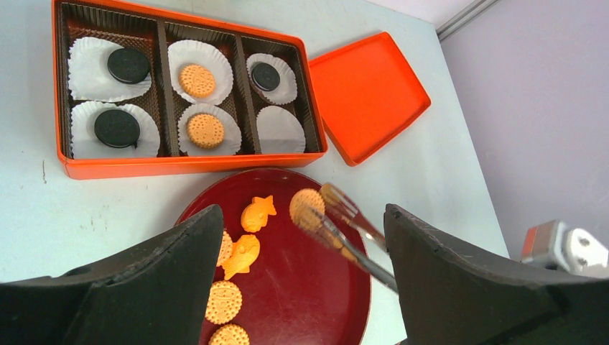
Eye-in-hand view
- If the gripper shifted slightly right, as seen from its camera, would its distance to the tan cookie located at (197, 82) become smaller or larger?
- larger
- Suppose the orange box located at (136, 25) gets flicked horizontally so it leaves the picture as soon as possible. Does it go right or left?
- left
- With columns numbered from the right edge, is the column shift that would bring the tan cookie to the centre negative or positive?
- negative
